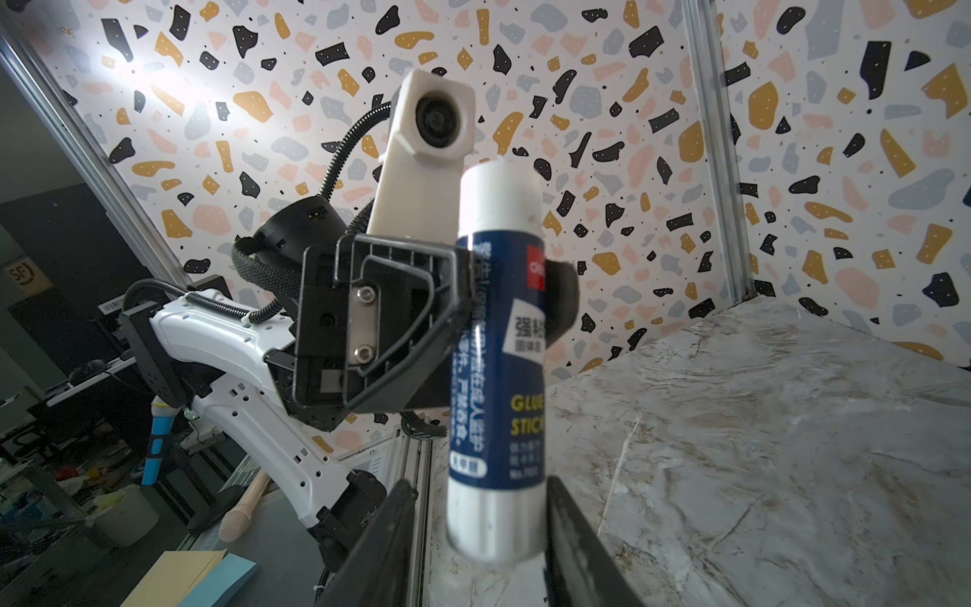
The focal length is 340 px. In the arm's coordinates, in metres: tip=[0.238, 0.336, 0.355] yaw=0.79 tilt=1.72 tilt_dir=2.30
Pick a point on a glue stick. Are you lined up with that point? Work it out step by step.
Glue stick: at (497, 369)
Where the gripper would land if lowered straight down: below the image
Offset right in the image: about 0.018 m
Offset up in the image: about -0.003 m
Image right, in the arm's axes = (cos(yaw), sin(yaw)) = (cos(0.79), sin(0.79)) = (0.704, 0.710)
Image up, in the arm's axes = (-sin(yaw), cos(yaw)) = (-0.710, 0.704)
Move = offset right * image right + offset up * image up = 0.018 * (0.704, 0.710) + (-0.003) * (-0.710, 0.704) = (0.015, 0.011) m
Goal = tip + move = (0.238, 0.336) + (0.015, 0.011) = (0.253, 0.347) m
Length of the move = sqrt(0.015^2 + 0.011^2) = 0.019 m
Lined up (within 0.02 m)? 0.019 < 0.02, so yes
